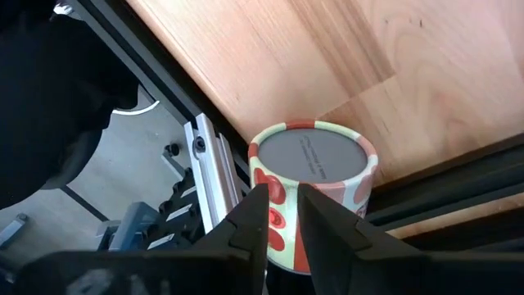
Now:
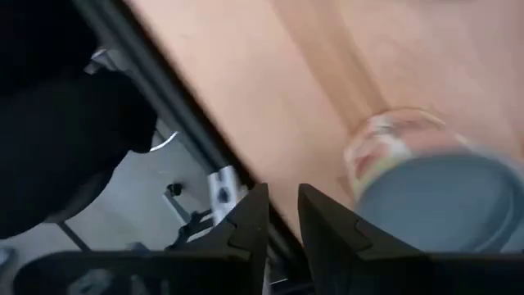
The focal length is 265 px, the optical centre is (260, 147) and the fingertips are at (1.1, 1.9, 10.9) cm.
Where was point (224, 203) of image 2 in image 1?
[202, 153]
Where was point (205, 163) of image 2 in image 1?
[181, 116]
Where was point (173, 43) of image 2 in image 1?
out of view
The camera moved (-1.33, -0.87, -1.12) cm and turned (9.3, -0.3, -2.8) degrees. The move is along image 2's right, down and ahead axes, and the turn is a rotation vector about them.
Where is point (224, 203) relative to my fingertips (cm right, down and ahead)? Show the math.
Match in image 1: (202, 153)
Lens distortion: small
With the camera's turn undone = (202, 153) rotated by (-9.3, 0.3, 2.8) degrees = (201, 194)
Parallax in x = 201 - 224 = -23 px
Pixels from centre = 201 - 260 = -59 px
Depth = (focal length × move right - pixels from centre × move ahead) / parallax = (265 × (-1.33) - (-59) × (-1.12)) / (-23) = (-352.45 - 66.08) / (-23) = -418.53 / (-23) = 18.2 cm
Right of the camera = (x - centre x) × depth / focal length = (224 - 260) × 18.2 / 265 = -2.5 cm
Down from the camera = (y - centre y) × depth / focal length = (203 - 147) × 18.2 / 265 = 3.8 cm
From the fingertips = (right, down, depth) - fingertips = (-2.5, 3.8, 18.2) - (1.1, 1.9, 10.9) = (-3.6, 1.9, 7.3) cm
Between the fingers? no
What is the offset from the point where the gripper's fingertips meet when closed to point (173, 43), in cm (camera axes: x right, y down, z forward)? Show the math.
Match in image 1: out of view, so can't triangulate
Depth by eye ≈ 15.9 cm
Right of the camera = (x - centre x) × depth / focal length = (173 - 260) × 15.9 / 265 = -5.2 cm
Down from the camera = (y - centre y) × depth / focal length = (43 - 147) × 15.9 / 265 = -6.2 cm
From the fingertips = (right, down, depth) - fingertips = (-5.2, -6.2, 15.9) - (1.1, 1.9, 10.9) = (-6.3, -8.1, 5.0) cm
Between the fingers? no
